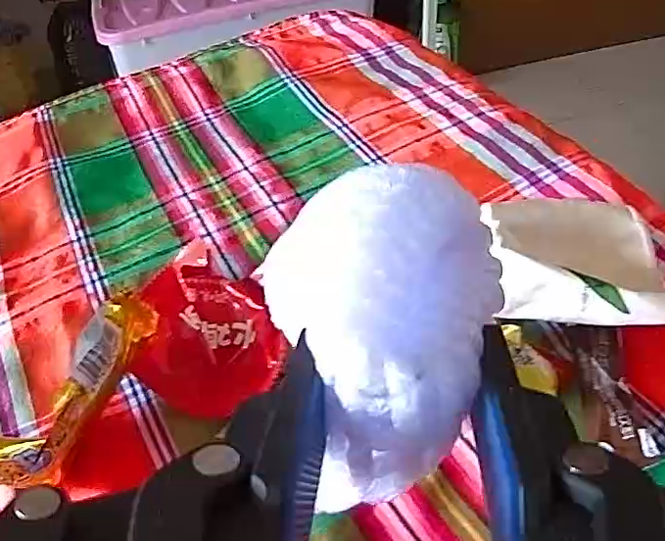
Weighing the brown wrapper at (612, 398) against the plaid tablecloth at (15, 251) for camera distance, the nearer is the brown wrapper.
The range from the camera to pixel (174, 408) is 23 centimetres.
Between the yellow wrapper at (68, 421) and pixel (263, 174), the one that lies farther from the camera is pixel (263, 174).
The plaid tablecloth at (15, 251) lies at a distance from the white paper bag at (583, 261) of about 27 centimetres.
Along the camera's viewing axis, the red wrapper at (211, 339) is 24 centimetres out.
Going straight from the red wrapper at (211, 339) to the yellow wrapper at (68, 421) covers 7 centimetres.
The depth of the white paper bag at (583, 261) is 22 centimetres.
Of pixel (548, 27) and pixel (109, 470), the one nearer the lens is pixel (109, 470).
